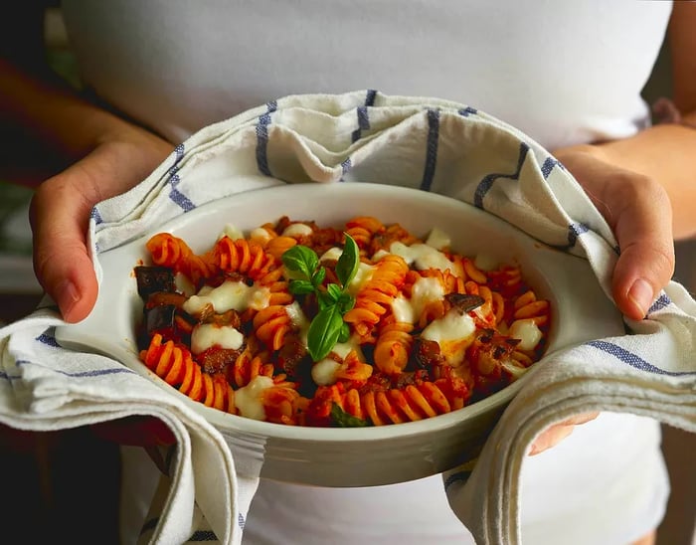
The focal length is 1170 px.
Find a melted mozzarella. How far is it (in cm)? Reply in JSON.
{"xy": [229, 297], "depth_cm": 59.9}
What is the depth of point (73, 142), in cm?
72.6
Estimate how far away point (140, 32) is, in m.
0.681
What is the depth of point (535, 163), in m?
0.605
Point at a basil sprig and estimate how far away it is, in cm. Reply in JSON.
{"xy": [325, 295], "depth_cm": 58.2}
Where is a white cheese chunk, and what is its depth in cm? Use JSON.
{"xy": [253, 398], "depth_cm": 54.5}
